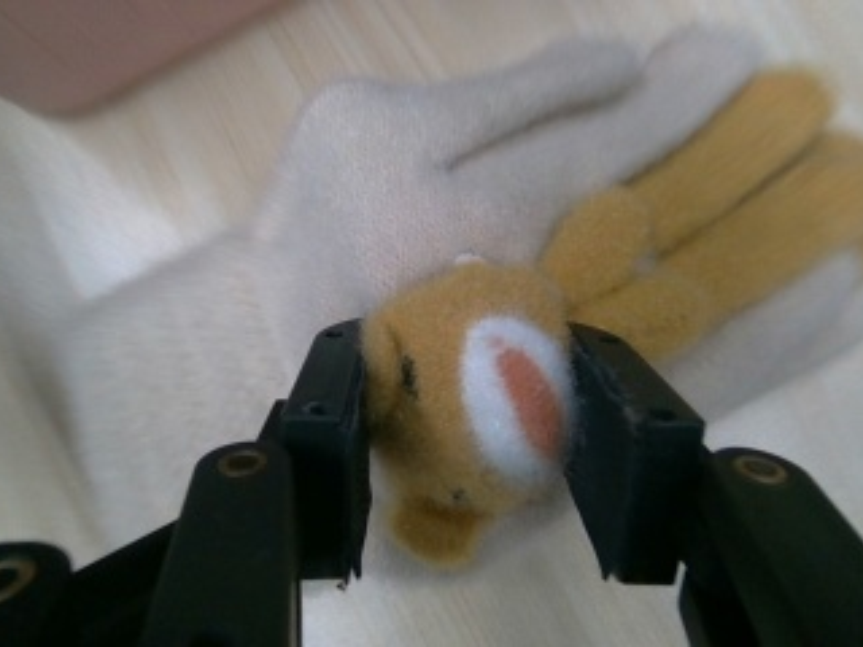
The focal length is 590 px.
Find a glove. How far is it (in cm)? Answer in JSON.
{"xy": [438, 171], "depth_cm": 12.5}
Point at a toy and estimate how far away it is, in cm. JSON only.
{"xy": [761, 200], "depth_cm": 13.0}
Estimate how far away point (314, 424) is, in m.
0.072
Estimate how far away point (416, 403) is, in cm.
8.8
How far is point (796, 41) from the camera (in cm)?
15.8
